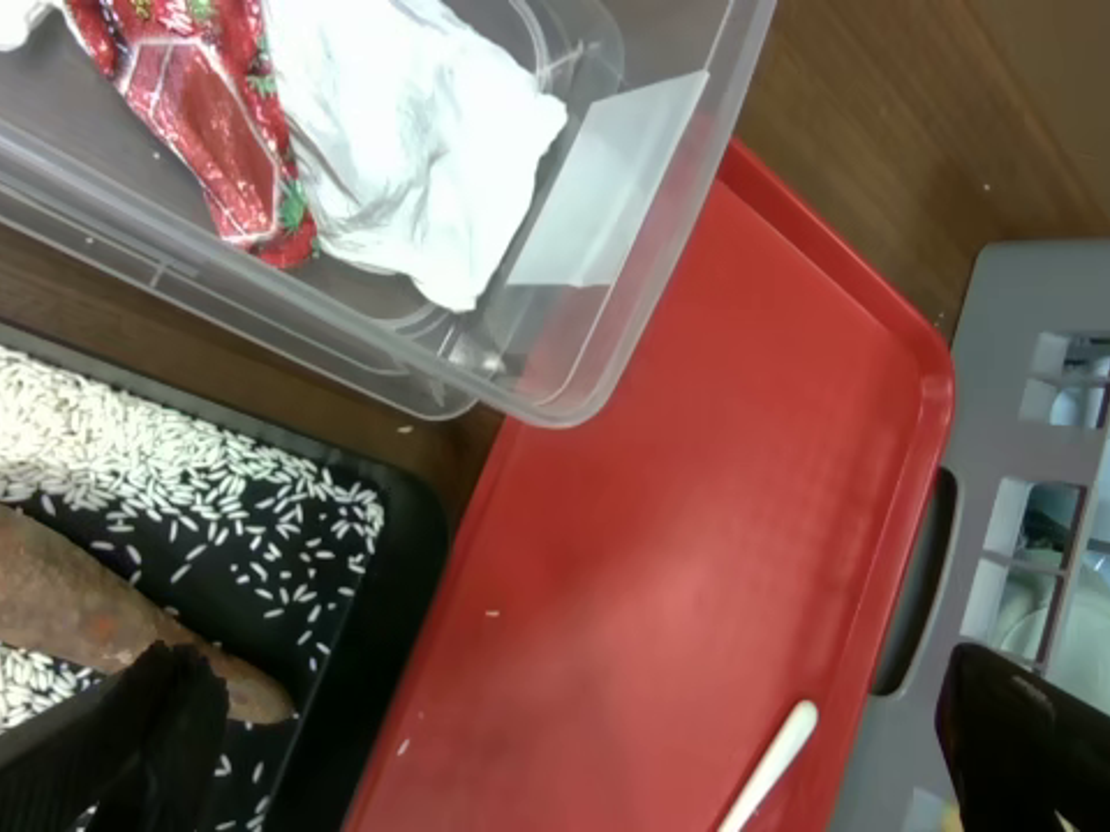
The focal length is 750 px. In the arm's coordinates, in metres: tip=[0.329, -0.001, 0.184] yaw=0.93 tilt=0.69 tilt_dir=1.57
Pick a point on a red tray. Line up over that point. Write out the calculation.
Red tray: at (664, 599)
Spot straight below the gripper: (262, 482)
Error right in the picture ≈ 0.185 m
Error up in the picture ≈ -0.071 m
Picture right, in the arm's axes = (cos(yaw), sin(yaw)) = (cos(0.93), sin(0.93)) = (0.598, 0.802)
Picture up, in the arm's axes = (-sin(yaw), cos(yaw)) = (-0.802, 0.598)
Move = error right * picture right + error up * picture up = 0.185 * (0.598, 0.802) + (-0.071) * (-0.802, 0.598) = (0.168, 0.106) m
New position = tip + move = (0.329, -0.001) + (0.168, 0.106) = (0.497, 0.105) m
Length of the move = sqrt(0.168^2 + 0.106^2) = 0.199 m
Already lined up (within 0.02 m)? 0.199 >= 0.02, so no
